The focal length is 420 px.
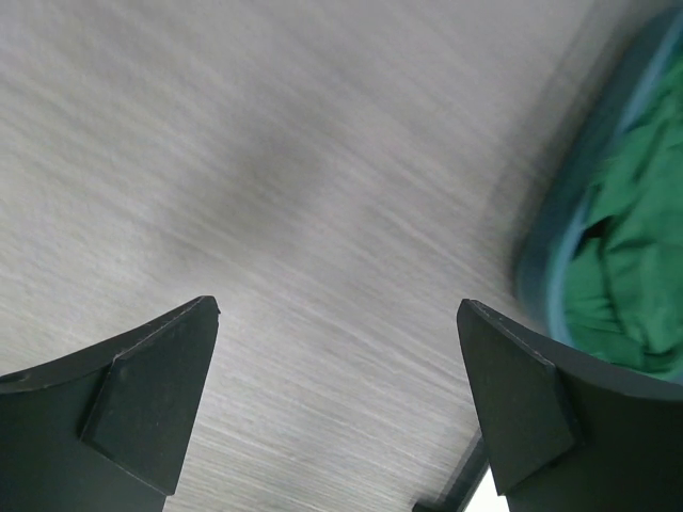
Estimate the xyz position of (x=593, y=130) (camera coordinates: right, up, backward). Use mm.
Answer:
(199, 99, -328)

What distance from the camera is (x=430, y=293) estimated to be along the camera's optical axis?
0.330m

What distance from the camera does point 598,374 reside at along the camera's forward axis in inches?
3.12

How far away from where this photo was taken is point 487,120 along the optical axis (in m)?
0.326

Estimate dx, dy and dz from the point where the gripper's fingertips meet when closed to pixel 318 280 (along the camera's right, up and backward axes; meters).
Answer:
(-0.015, 0.001, -0.151)

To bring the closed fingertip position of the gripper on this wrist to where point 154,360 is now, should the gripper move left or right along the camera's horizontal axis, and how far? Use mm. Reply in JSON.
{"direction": "left", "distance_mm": 43}

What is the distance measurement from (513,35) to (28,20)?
12.80 inches

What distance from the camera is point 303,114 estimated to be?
28.2 centimetres

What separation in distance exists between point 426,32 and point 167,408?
0.300 meters

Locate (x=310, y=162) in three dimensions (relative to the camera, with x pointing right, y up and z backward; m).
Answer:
(-0.023, 0.064, -0.288)

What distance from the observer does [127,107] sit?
249 millimetres

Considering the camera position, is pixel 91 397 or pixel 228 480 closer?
pixel 91 397

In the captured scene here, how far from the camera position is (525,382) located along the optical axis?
9.5 centimetres

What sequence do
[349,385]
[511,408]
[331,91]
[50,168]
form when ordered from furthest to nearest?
[349,385], [331,91], [50,168], [511,408]

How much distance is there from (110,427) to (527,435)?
89mm

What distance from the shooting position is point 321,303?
30.3 cm

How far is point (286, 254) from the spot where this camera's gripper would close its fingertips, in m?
0.147

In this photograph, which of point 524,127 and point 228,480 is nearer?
point 228,480

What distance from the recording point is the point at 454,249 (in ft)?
1.088

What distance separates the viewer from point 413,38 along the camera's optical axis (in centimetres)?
30.0

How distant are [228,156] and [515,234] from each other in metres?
0.237

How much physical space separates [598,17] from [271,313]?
361 millimetres

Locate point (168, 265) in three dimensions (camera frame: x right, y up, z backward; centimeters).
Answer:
(-11.2, -0.6, -26.7)

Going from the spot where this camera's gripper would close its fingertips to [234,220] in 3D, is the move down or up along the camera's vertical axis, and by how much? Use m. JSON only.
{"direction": "up", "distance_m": 0.041}

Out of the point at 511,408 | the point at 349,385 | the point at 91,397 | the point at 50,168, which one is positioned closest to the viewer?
the point at 91,397

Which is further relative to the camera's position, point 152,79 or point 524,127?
point 524,127
